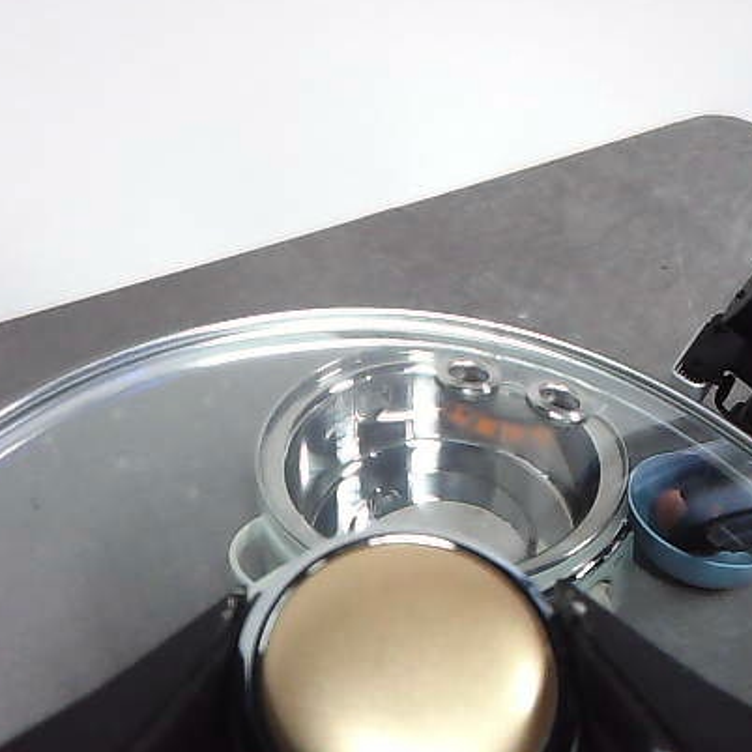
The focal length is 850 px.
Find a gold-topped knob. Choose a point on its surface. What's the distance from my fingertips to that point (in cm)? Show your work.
Where the fingertips would meet: at (402, 610), depth ≈ 13.3 cm
Gold-topped knob: at (408, 663), depth ≈ 10.1 cm
Ahead = object depth - fingertip depth = 10.1 - 13.3 = -3.2 cm
Right of the fingertips ≈ 0.1 cm
Down from the fingertips ≈ 0.0 cm
Distance = sqrt(ahead^2 + right^2 + down^2) = sqrt((-3.2)^2 + 0.1^2 + 0.0^2) = 3.2 cm
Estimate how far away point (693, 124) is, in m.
1.20
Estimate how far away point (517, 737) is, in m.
0.10
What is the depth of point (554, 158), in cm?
114.6
